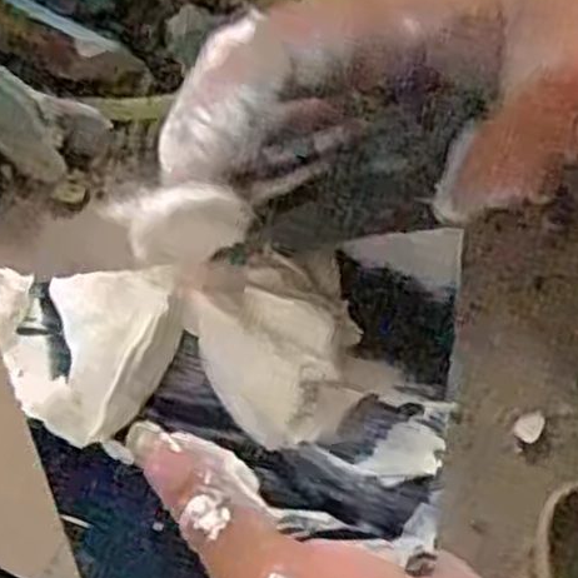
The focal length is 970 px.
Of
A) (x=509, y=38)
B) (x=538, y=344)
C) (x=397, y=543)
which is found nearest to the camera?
(x=509, y=38)

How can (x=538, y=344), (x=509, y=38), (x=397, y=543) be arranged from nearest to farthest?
(x=509, y=38) → (x=397, y=543) → (x=538, y=344)

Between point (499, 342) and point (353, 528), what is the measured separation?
0.27 meters

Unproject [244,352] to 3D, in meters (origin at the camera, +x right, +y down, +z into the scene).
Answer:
(-0.013, 0.018, 0.275)

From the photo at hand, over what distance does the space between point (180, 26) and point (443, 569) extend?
0.39 metres

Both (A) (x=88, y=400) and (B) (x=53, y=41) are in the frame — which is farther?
(B) (x=53, y=41)

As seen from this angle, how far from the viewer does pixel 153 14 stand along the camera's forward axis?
56.5 cm

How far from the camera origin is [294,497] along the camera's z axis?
0.908 feet

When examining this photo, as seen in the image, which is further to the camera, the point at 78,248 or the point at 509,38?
the point at 78,248

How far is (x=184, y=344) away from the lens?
11.43 inches

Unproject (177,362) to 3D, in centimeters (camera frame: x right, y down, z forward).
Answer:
(-3.3, 2.2, 28.8)

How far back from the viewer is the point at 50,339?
0.29m

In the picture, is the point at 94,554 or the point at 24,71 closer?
the point at 94,554

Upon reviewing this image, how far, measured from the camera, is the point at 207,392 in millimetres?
285

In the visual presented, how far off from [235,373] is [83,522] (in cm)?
6.0

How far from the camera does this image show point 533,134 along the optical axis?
9.84 inches

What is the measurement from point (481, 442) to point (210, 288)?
0.28 meters

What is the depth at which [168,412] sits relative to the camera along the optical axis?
28.3cm

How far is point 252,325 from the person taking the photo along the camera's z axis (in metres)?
0.27

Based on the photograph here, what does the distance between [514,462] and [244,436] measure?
0.904ft

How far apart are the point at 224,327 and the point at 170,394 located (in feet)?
0.09

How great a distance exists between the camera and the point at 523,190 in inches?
10.25

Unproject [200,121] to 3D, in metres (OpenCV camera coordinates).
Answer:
(-0.021, -0.039, 0.228)
